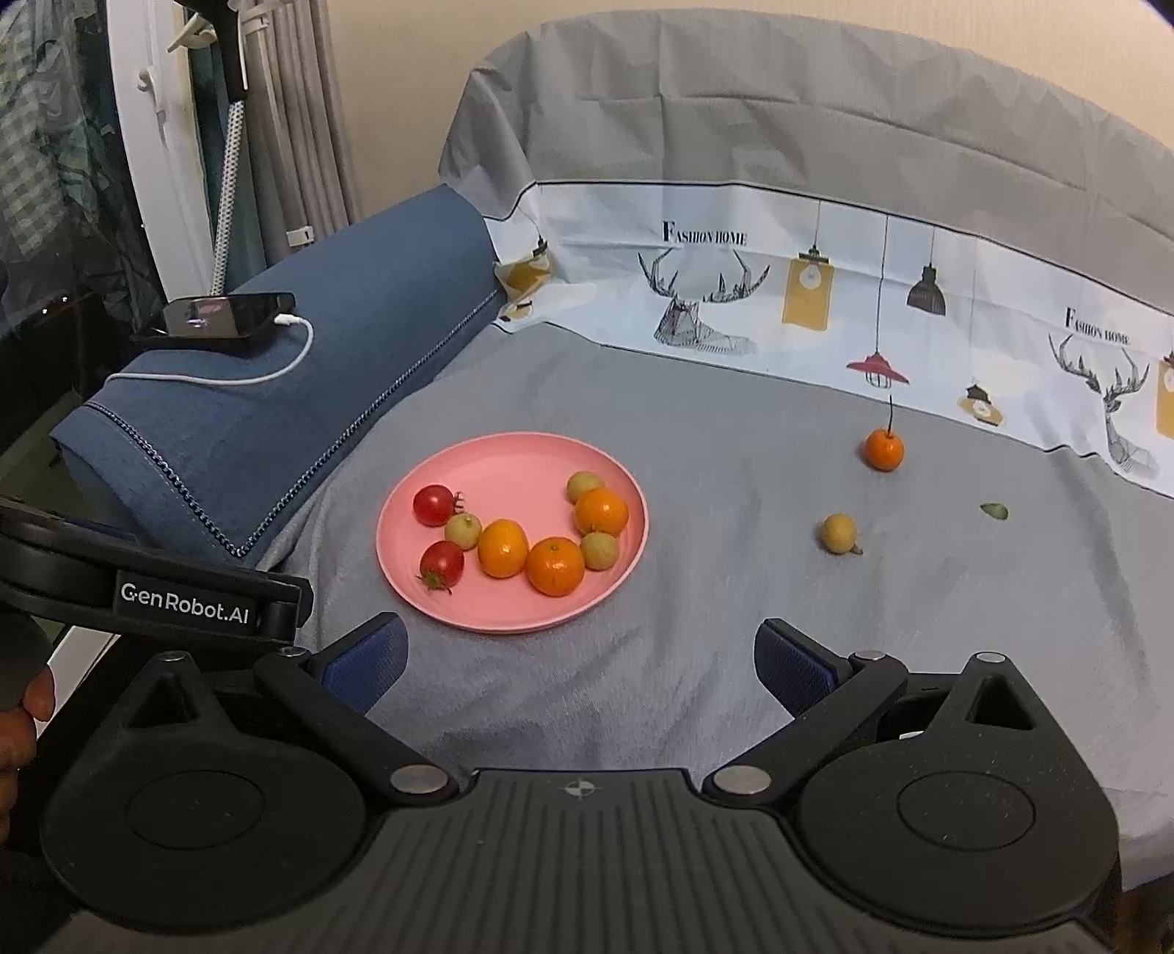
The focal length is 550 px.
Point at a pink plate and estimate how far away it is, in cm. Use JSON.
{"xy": [469, 470], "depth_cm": 45.2}
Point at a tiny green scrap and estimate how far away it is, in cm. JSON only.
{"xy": [993, 511], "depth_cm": 40.1}
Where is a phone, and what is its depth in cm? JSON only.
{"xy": [227, 315], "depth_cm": 36.7}
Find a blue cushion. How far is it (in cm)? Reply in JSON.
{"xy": [352, 344], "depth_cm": 45.0}
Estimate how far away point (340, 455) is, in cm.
45.7
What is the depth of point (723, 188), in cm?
61.9
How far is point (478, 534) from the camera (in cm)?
38.7
